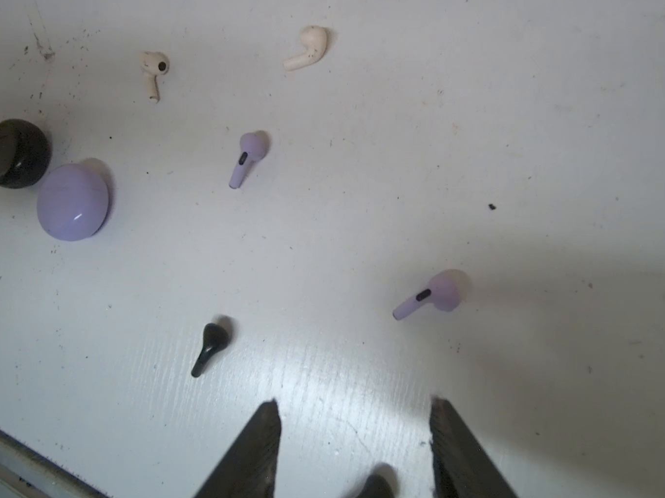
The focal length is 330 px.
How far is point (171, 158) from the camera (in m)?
0.223
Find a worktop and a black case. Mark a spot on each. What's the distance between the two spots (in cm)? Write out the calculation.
Worktop: at (558, 115), depth ≈ 15.9 cm
Black case: at (16, 153), depth ≈ 24.1 cm
Offset across the image ≈ 34.7 cm
Depth offset = 24.1 - 15.9 = 8.2 cm
Distance = sqrt(offset across the image^2 + depth offset^2) = sqrt(34.7^2 + 8.2^2) = 35.7 cm
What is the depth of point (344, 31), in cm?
19.9
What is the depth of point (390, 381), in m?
0.163
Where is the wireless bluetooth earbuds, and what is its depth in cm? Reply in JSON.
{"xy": [246, 156], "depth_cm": 20.2}
